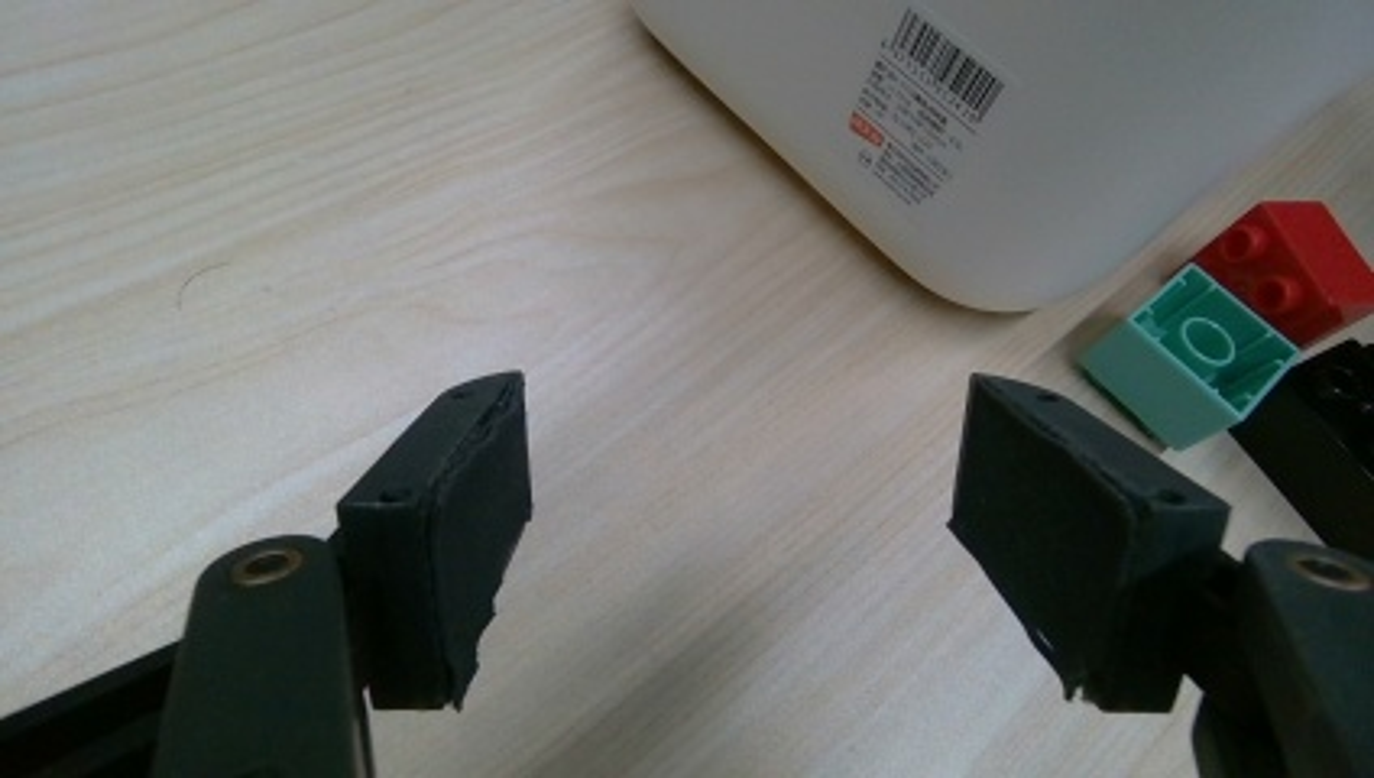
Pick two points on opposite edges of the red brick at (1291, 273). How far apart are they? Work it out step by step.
True span ≈ 3.4 cm
Edges: (1244, 214), (1333, 325)
Span in the image = √((1333 - 1244)² + (325 - 214)²) = 142 px
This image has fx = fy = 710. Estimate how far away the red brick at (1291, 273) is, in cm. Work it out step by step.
Distance = focal length × true span / span in the image = 710 × 3.4 / 142 = 17.0 cm
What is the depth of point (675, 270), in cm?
17.6
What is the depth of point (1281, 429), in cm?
16.6
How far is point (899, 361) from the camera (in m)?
0.17
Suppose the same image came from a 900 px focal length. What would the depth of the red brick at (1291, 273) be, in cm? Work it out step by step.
Distance = focal length × true span / span in the image = 900 × 3.4 / 142 = 21.5 cm
